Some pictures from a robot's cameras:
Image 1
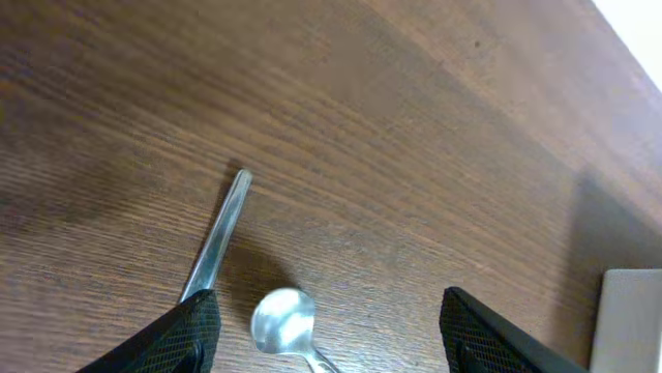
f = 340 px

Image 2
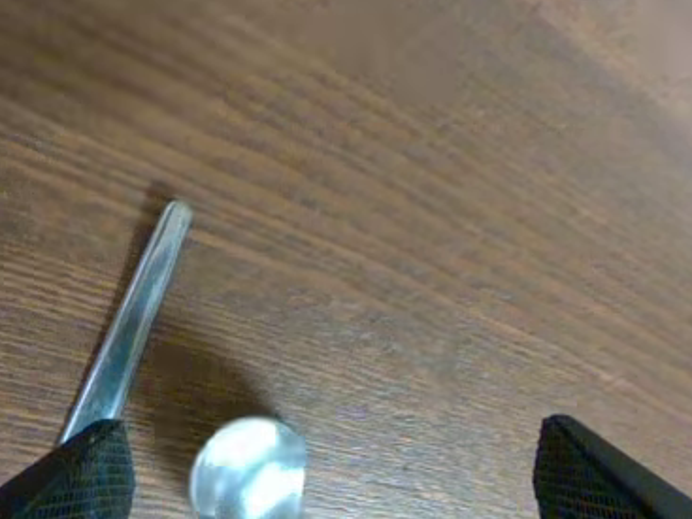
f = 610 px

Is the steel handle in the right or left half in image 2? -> left
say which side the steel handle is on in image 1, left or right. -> left
